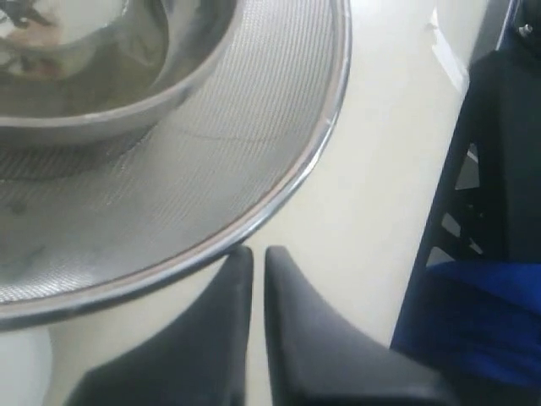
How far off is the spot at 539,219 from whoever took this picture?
Approximately 12.6 inches.
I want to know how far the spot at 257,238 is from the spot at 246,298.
Approximately 4.3 inches.
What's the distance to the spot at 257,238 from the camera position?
Approximately 7.8 inches.
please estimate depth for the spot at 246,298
Approximately 3.5 inches.
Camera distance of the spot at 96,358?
Approximately 6.2 inches.
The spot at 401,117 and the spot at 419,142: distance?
Approximately 0.7 inches.
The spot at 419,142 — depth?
Approximately 10.2 inches.
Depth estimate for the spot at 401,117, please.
Approximately 10.2 inches.
